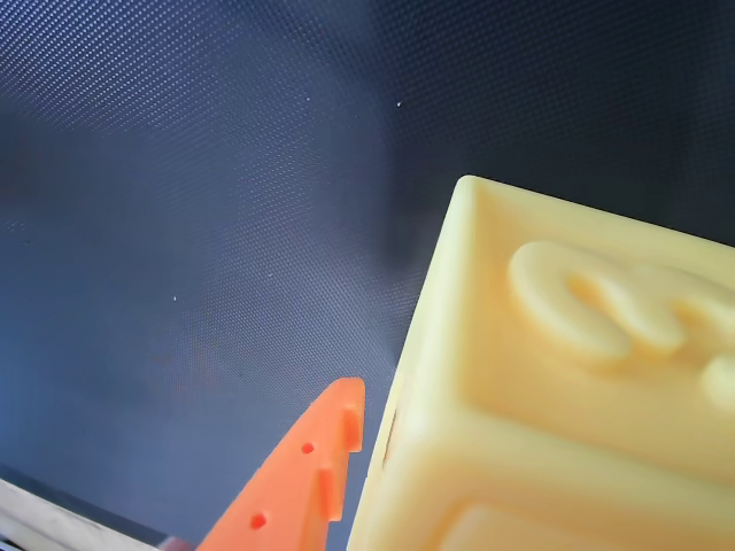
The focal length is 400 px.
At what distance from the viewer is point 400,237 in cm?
15.4

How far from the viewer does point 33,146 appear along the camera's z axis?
0.167 m

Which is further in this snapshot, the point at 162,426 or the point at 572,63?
the point at 162,426

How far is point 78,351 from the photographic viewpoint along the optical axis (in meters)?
0.234

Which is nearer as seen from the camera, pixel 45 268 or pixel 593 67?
pixel 593 67

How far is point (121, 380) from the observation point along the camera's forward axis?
0.785 feet

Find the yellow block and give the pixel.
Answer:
[550,403]

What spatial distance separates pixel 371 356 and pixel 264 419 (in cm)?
8.6

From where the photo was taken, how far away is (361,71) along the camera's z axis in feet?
0.418

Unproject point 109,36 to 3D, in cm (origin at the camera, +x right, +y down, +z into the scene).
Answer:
(-8.9, -8.5, 13.7)

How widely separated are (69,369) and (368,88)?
245mm

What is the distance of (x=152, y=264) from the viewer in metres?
0.187

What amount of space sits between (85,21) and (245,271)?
0.345 ft

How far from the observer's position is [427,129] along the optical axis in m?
0.132

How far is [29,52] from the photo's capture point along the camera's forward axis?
14.6cm

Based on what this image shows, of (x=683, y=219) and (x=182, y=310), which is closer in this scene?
(x=683, y=219)

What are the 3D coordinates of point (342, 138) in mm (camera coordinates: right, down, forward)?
(-8, -50, 139)

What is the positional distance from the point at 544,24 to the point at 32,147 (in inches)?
7.87
